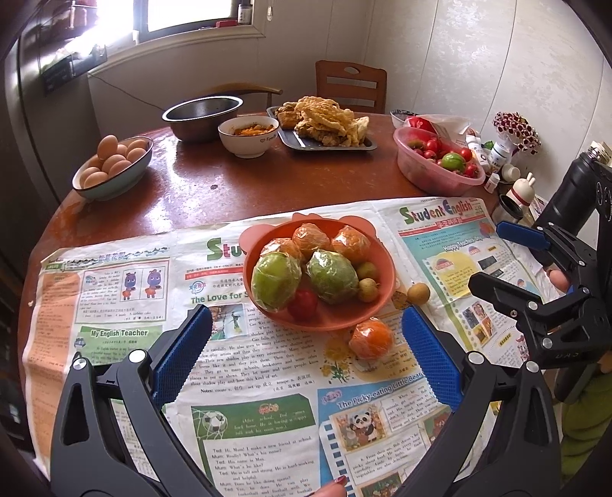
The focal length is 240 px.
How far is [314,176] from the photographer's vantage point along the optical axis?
389 mm

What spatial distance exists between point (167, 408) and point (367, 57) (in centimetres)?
163.8

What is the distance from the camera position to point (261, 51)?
0.877 metres

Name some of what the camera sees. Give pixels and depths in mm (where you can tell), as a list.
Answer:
- steel bowl [203,115]
- orange bowl [383,298]: 223 mm
- white bowl [249,143]: 371 mm
- cherry tomato [303,304]: 209 mm
- egg bowl [126,180]: 305 mm

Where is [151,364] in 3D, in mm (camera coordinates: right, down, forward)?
(-54, 42, 62)

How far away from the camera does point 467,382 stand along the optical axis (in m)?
0.055

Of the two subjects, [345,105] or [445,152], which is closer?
[445,152]

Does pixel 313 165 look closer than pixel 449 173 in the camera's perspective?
No

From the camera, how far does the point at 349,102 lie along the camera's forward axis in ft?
3.653

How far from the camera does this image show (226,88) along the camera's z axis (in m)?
0.950

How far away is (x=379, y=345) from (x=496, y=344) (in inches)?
7.61

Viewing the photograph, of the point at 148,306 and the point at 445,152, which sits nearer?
the point at 148,306

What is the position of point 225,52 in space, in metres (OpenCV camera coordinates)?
(-0.387, -0.935, 0.811)

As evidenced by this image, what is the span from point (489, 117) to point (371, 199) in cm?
77.5

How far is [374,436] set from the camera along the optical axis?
0.150 metres

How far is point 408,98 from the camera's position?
0.941 metres

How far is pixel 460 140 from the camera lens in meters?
0.430

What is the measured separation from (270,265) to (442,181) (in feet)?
1.122
